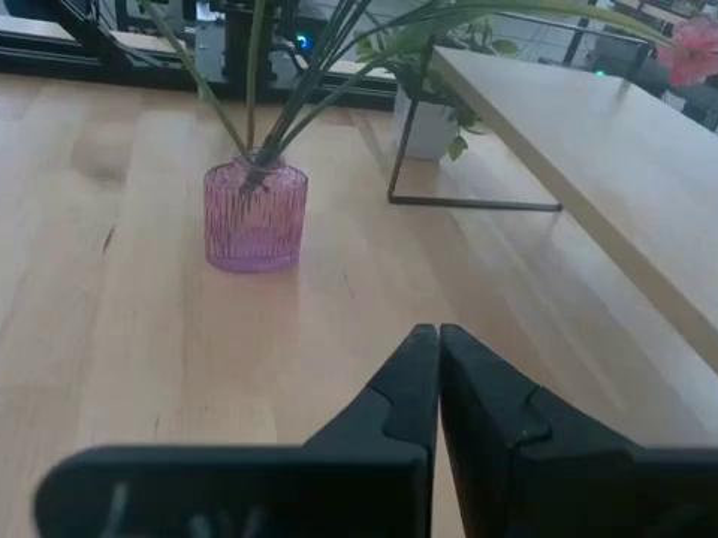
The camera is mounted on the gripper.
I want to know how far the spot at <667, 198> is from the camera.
Around 23.2 cm.
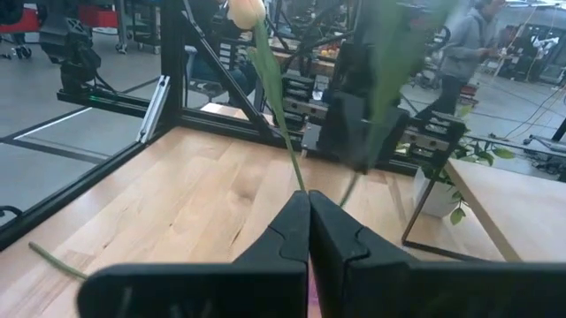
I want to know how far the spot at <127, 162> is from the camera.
Around 48.2 cm.
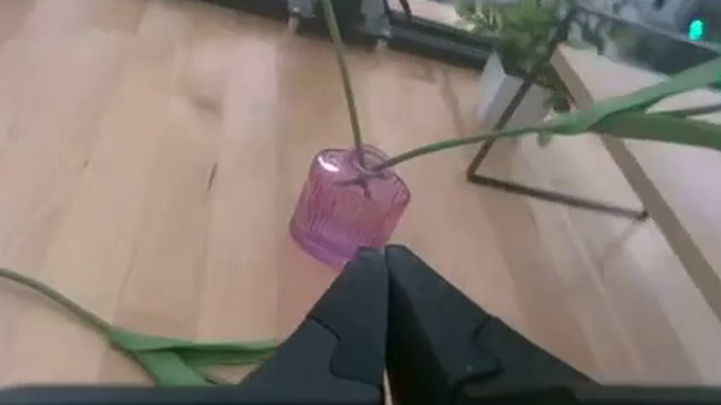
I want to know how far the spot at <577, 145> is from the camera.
Around 64.3 cm.
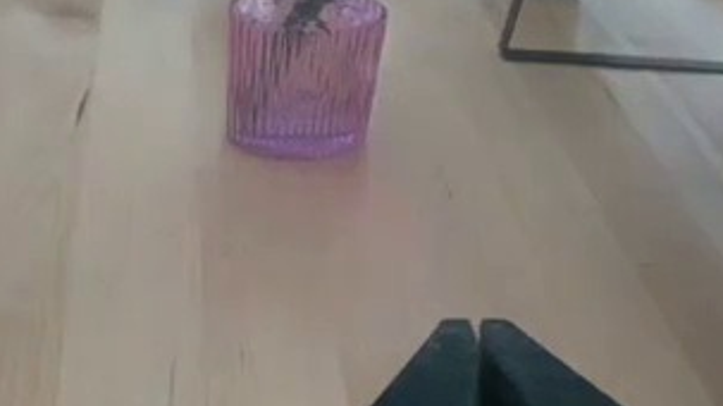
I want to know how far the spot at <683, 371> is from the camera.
Around 29.5 cm.
